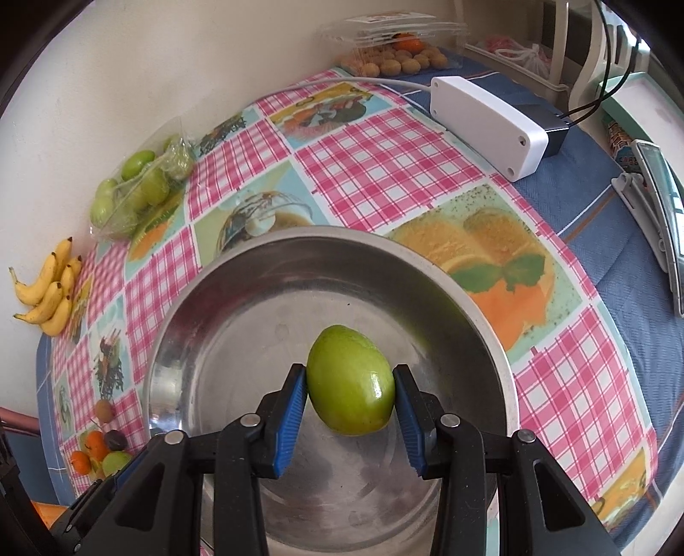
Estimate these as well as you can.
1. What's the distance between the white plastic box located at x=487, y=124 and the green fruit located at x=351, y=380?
Somewhere around 20.8 centimeters.
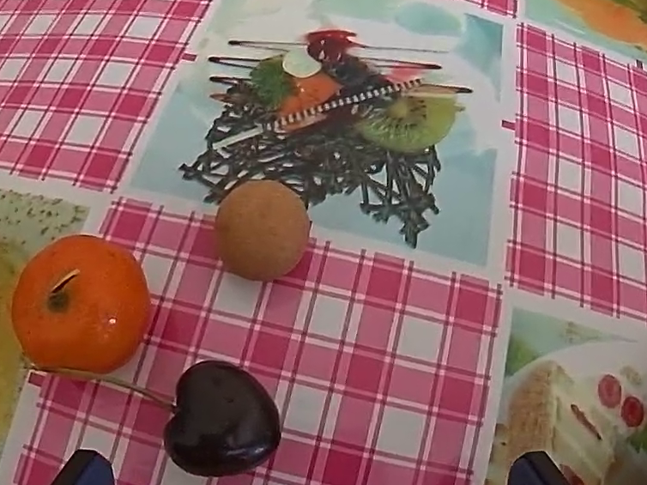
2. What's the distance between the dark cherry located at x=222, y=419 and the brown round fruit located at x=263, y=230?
Somewhere around 4.8 centimeters.
